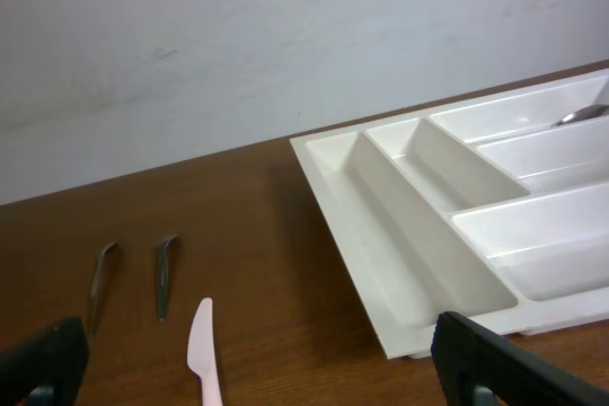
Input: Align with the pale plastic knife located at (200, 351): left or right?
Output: That's left.
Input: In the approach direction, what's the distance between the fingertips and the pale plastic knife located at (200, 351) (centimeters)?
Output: The pale plastic knife located at (200, 351): 13.9 cm.
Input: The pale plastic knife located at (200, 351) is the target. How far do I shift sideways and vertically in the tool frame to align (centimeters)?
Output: It's 5.0 cm left and 16.1 cm down.
